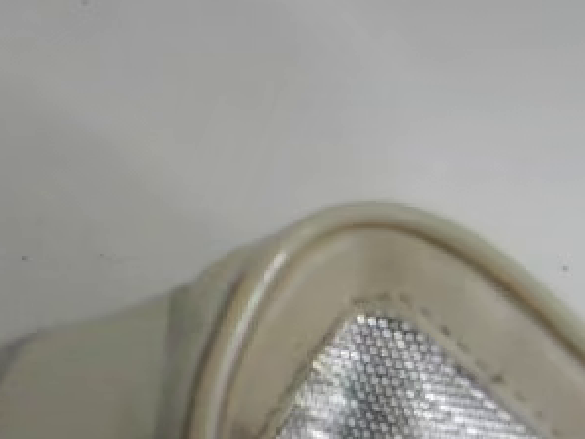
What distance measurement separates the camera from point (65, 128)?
0.236m

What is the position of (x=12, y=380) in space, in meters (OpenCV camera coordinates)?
(-0.063, 0.037, 0.213)

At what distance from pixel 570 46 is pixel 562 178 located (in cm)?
4.1

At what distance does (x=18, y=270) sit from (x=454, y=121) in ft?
0.436

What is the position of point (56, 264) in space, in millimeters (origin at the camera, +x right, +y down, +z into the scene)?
(-57, 11, 229)

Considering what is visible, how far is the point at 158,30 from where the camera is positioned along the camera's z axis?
0.823 ft

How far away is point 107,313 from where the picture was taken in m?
0.231

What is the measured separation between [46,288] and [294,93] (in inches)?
3.41

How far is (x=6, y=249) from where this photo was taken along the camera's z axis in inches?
8.82

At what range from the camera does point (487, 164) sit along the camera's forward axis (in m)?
0.290

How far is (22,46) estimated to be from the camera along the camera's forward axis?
23.4 centimetres

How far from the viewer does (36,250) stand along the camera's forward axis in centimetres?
22.7

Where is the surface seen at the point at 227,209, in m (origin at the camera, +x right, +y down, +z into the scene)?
(-0.017, -0.003, 0.251)

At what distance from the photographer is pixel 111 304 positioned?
0.233 m

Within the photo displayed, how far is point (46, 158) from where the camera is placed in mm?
232

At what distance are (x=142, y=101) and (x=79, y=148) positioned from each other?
0.021m
